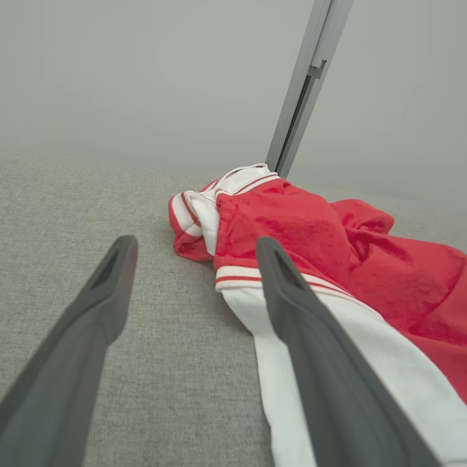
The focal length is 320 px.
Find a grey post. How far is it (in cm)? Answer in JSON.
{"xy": [281, 156], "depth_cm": 76.1}
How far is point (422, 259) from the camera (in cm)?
24.2
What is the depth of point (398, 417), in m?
0.054
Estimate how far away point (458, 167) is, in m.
0.760
